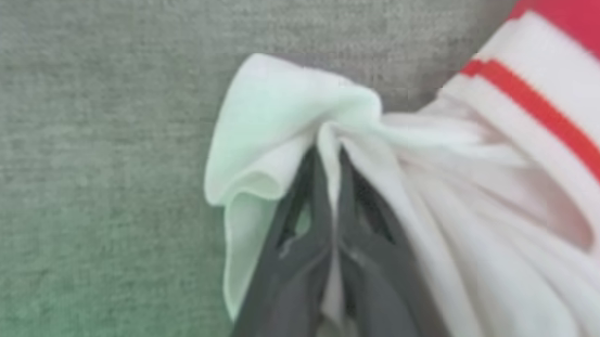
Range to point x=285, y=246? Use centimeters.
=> 7.7 cm.
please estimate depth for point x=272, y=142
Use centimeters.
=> 8.8 cm.
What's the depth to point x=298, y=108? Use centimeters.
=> 8.6 cm.
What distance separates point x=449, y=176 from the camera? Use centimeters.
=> 8.9 cm.
